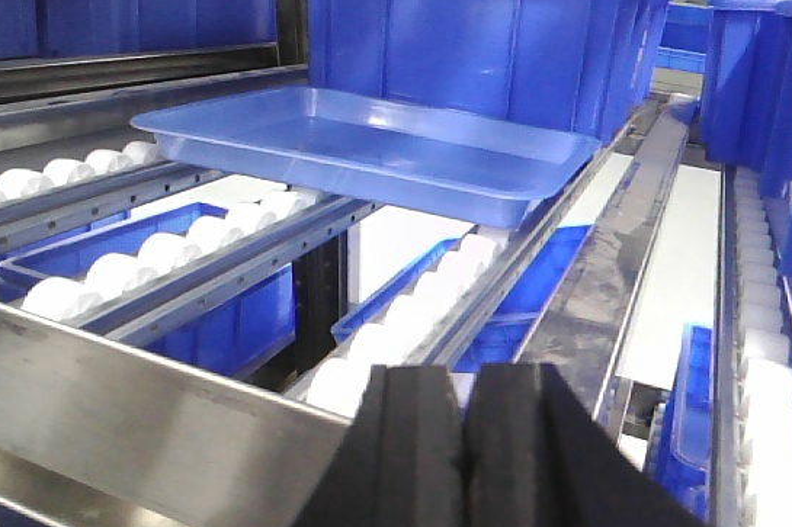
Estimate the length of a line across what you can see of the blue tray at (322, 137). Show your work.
Actual size ≈ 30.9 cm
Edges: (170, 108), (563, 185)
Size in the image = √((563 - 170)² + (185 - 108)²) = 400 px
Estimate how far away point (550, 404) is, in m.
0.099
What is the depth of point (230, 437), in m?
0.260
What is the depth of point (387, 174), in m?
0.480
